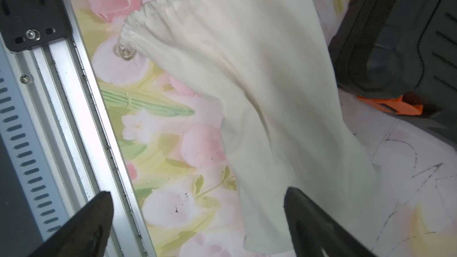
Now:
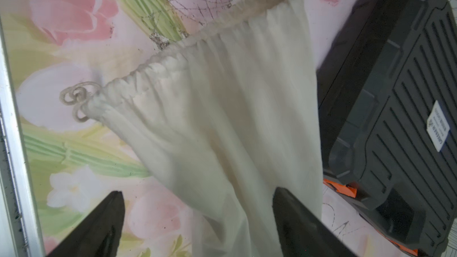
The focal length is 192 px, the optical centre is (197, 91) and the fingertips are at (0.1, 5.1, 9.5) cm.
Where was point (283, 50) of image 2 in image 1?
out of view
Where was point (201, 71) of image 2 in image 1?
out of view
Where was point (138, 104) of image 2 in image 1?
[149, 26]
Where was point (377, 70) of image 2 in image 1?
out of view
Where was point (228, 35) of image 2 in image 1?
out of view
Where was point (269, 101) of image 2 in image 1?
[256, 3]
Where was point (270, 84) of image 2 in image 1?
out of view
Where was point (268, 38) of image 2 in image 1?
out of view
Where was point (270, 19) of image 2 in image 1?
out of view
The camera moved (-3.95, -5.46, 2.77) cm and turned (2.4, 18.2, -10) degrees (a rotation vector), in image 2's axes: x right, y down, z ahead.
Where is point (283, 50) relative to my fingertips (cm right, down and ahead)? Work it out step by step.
In image 1: out of view, so can't triangulate
Estimated depth ≈ 11.1 cm
Right of the camera ≈ 5.0 cm
Down from the camera ≈ -2.2 cm
From the fingertips = (right, down, depth) - fingertips = (5.0, -2.2, 11.1) - (0.1, 5.1, 9.5) = (4.9, -7.3, 1.6) cm
If I closed now, would that point be between the fingertips? no
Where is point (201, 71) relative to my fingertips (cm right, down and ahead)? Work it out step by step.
In image 1: out of view, so can't triangulate
Estimated depth ≈ 11.8 cm
Right of the camera = (x - centre x) * depth / focal length = (201 - 197) * 11.8 / 192 = 0.2 cm
Down from the camera = (y - centre y) * depth / focal length = (71 - 91) * 11.8 / 192 = -1.2 cm
From the fingertips = (right, down, depth) - fingertips = (0.2, -1.2, 11.8) - (0.1, 5.1, 9.5) = (0.1, -6.3, 2.3) cm
If I closed now, would that point be between the fingertips? no
